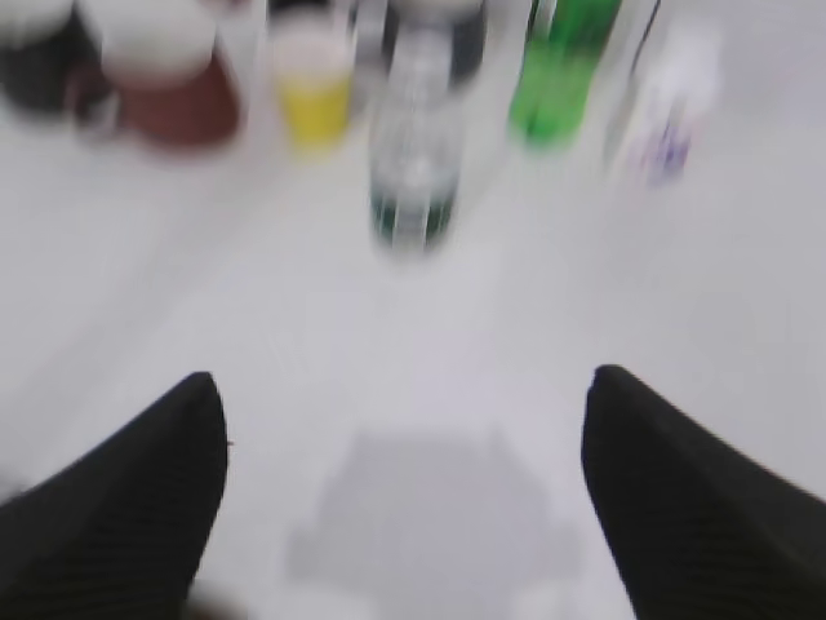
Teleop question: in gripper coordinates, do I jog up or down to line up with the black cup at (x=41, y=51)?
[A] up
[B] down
A
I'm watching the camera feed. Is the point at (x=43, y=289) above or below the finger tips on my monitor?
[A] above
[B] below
A
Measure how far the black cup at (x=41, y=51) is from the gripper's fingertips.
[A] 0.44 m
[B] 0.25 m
A
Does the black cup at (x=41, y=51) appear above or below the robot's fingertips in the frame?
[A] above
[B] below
A
